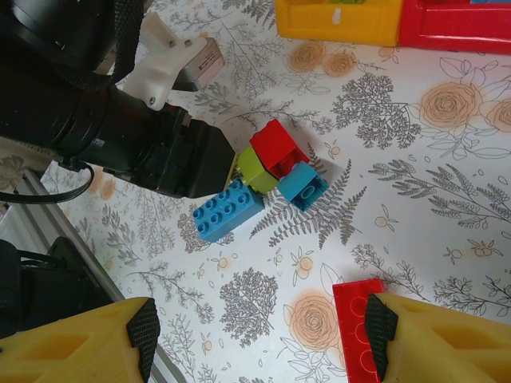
L/R offset to the red brick near 351,318 - Right 6.1 cm
